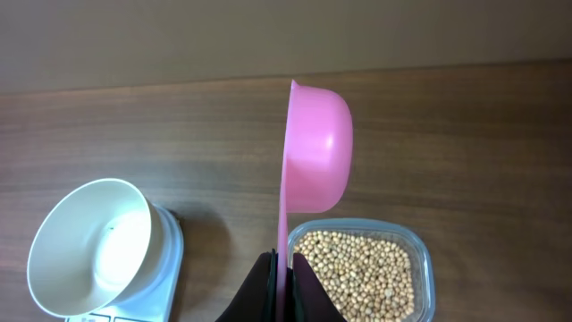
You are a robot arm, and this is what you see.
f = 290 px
Which object, the white bowl @ (98, 241) or the pink plastic scoop @ (316, 159), has more distance to the camera?
the white bowl
need width of the white bowl @ (98, 241)
Give it in millimeters. Roughly is fine. Say it as you would aloud.
one hundred sixty-nine millimetres
